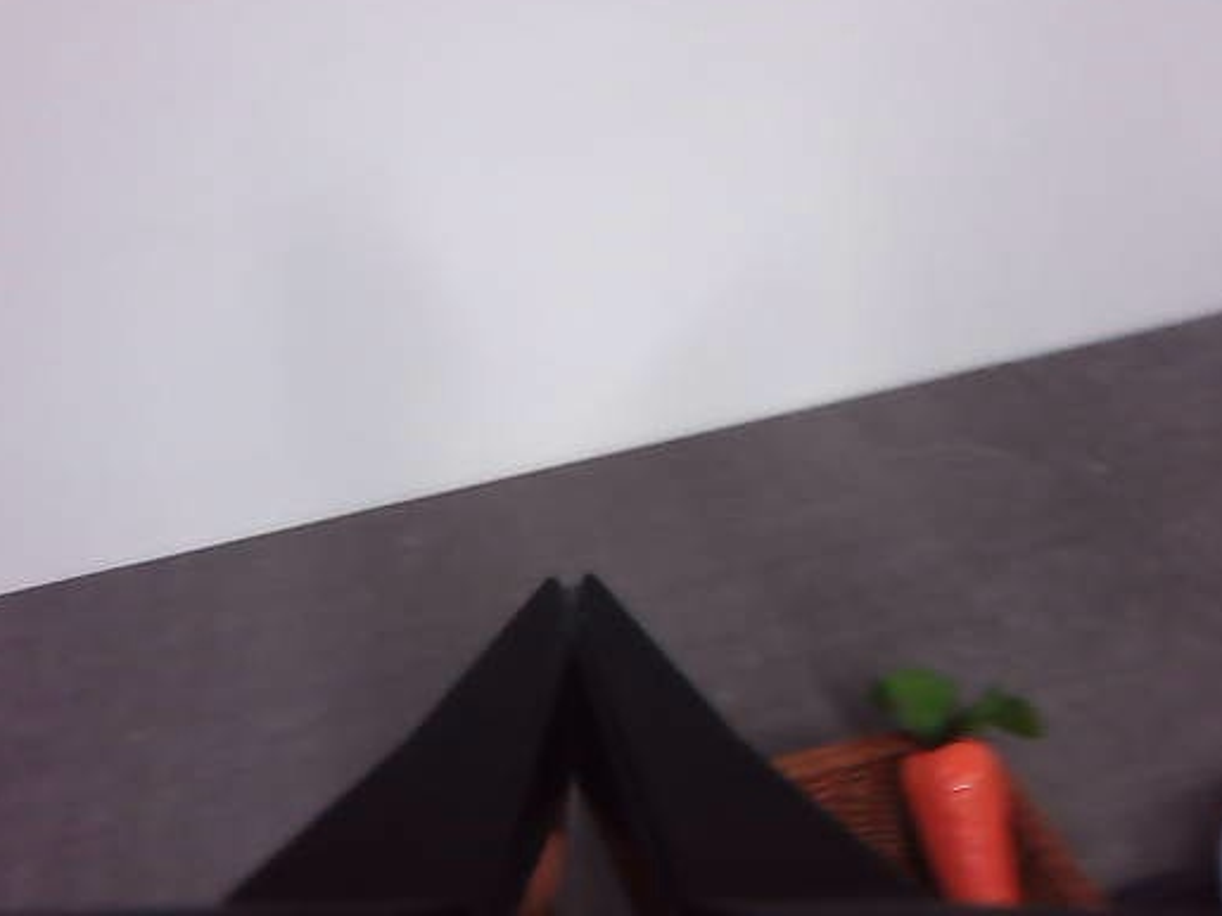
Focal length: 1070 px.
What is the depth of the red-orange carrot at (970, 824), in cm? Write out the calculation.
Physical size ≈ 3.8 cm
Edges: (921, 837), (1008, 815)
Apparent size = √((1008 - 921)² + (837 - 815)²) = 90 px
Depth = focal length · physical size / apparent size = 1070 · 3.8 / 90 = 45.2 cm
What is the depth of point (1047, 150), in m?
0.791
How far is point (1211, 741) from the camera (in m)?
0.574
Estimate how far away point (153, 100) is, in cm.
61.8
